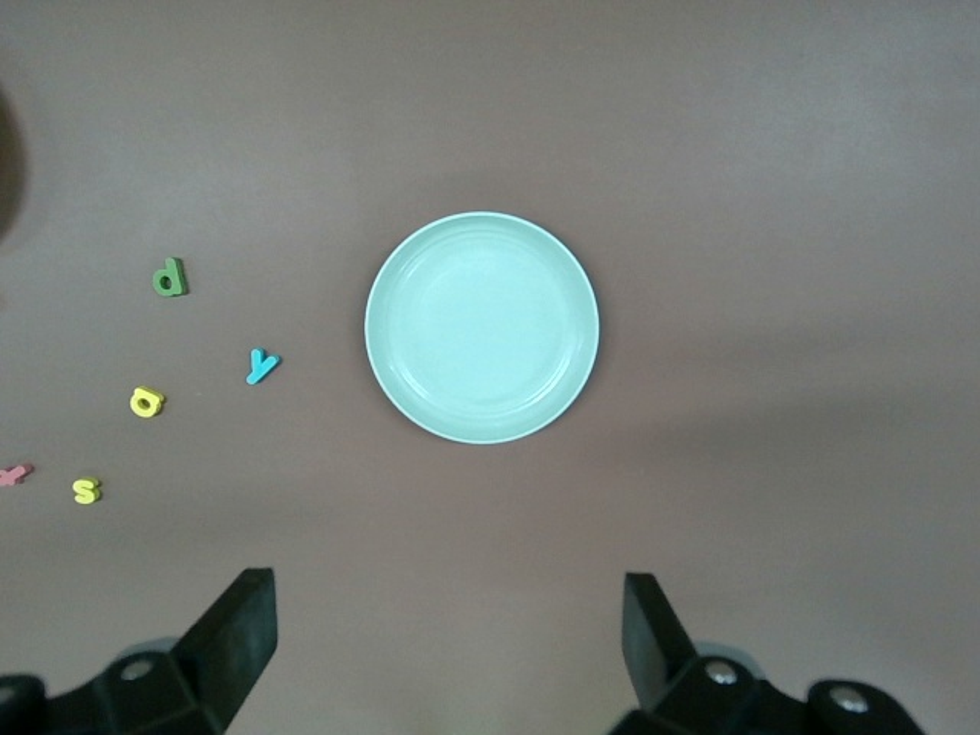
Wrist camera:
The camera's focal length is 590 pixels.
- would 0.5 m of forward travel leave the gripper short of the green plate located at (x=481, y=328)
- No.
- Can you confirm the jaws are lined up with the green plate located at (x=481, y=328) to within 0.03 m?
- No.
